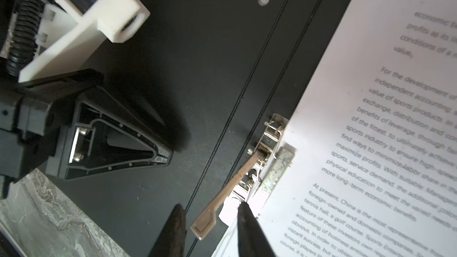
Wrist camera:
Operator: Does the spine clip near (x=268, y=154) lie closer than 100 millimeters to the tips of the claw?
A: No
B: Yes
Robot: B
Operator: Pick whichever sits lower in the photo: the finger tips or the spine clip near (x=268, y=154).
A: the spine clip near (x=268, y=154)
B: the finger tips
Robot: B
